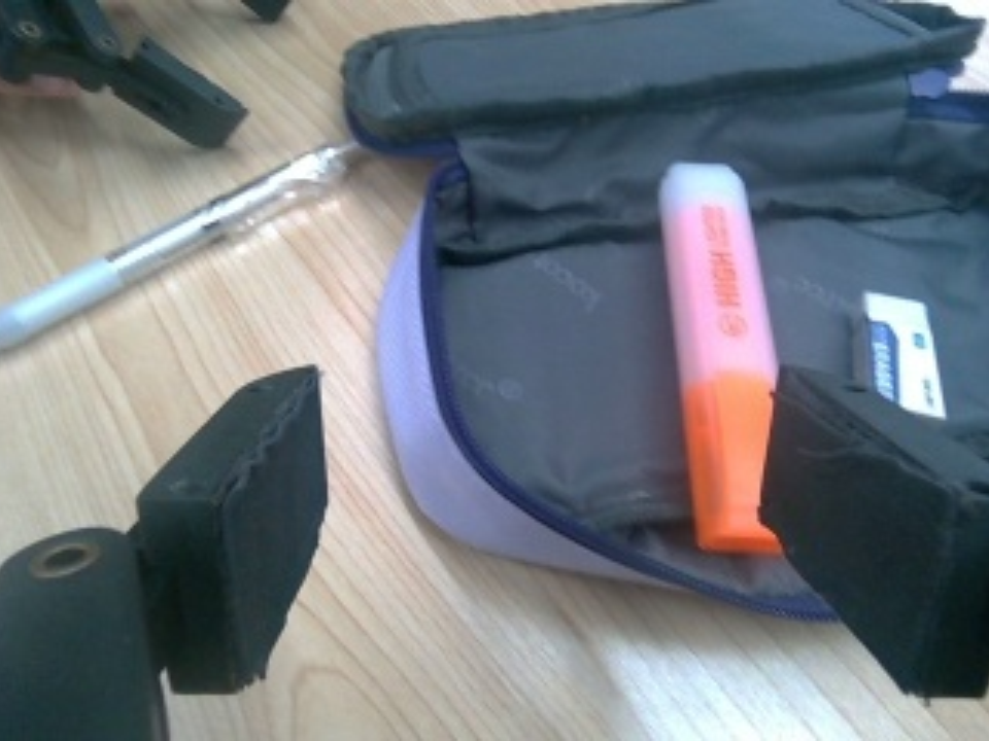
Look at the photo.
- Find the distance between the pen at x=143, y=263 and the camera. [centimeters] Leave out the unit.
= 21
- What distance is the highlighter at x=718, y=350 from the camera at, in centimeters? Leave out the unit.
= 17
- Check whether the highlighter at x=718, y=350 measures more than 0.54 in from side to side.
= Yes.
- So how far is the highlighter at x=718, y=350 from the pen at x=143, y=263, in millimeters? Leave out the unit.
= 175
